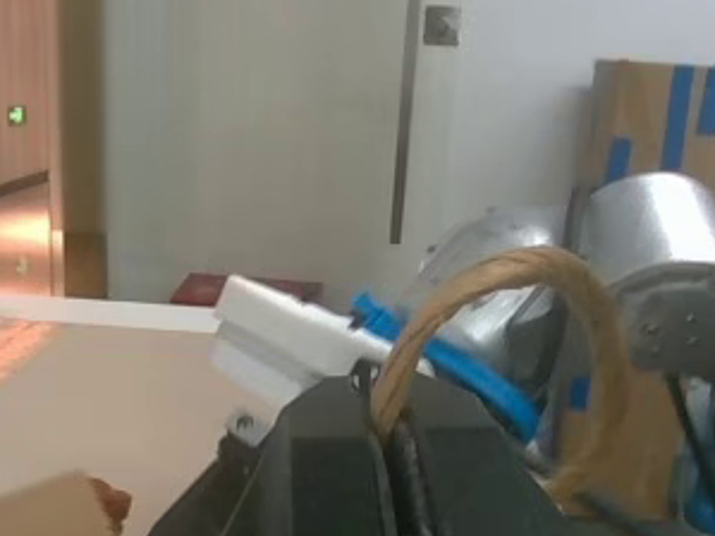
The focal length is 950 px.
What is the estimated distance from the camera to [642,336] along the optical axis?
323 mm

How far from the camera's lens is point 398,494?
0.233 feet

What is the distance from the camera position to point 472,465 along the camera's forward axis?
0.07 meters

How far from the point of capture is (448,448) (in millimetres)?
75

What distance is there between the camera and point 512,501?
0.226ft

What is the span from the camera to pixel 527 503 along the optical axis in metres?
0.07

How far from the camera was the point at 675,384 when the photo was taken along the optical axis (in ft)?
1.14

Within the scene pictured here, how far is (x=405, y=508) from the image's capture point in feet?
0.23

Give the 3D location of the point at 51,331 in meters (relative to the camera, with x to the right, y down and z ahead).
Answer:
(-0.248, 0.051, 0.750)

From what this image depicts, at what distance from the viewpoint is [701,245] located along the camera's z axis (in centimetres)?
32.1
